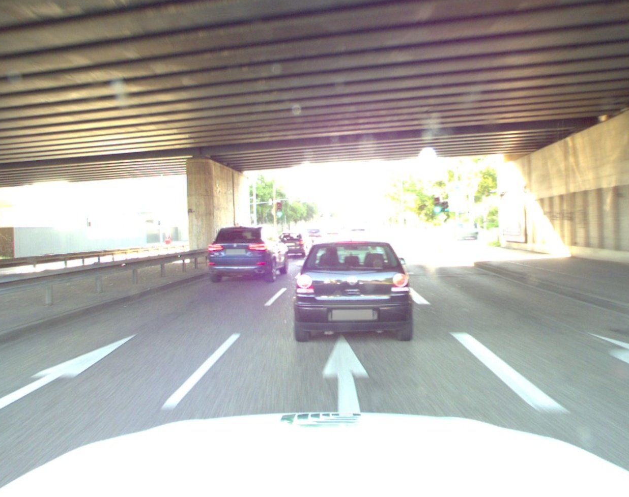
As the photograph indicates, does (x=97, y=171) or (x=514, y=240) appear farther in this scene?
(x=97, y=171)

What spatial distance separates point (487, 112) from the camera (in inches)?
660

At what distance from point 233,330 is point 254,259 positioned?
641 centimetres

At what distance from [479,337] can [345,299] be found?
2.17 metres

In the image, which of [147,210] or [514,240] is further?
[147,210]

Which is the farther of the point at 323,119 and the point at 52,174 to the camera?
the point at 52,174

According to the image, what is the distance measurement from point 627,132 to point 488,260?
6.67 meters

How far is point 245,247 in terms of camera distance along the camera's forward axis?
46.2ft

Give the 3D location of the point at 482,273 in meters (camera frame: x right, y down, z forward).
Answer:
(5.47, 0.80, 16.13)

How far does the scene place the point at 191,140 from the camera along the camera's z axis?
19447 millimetres

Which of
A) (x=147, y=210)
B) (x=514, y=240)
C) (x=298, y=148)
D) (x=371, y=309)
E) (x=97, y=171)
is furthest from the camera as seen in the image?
(x=147, y=210)

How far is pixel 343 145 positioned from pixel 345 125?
15.9ft

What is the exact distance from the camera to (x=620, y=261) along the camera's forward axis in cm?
1522

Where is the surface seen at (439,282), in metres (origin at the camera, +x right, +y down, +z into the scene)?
(3.53, 0.93, 13.88)

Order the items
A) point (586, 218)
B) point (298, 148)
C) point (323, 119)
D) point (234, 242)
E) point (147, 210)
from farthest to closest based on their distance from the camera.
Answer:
point (147, 210), point (298, 148), point (586, 218), point (323, 119), point (234, 242)

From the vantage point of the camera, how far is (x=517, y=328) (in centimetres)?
752

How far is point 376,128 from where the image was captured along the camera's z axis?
60.3 ft

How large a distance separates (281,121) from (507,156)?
53.6 feet

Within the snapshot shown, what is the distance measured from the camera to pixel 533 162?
74.6 feet

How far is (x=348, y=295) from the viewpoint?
6218 mm

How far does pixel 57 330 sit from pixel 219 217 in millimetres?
16191

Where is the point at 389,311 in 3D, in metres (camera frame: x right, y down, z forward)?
(0.91, 0.75, 6.05)

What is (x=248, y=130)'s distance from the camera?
17785 mm
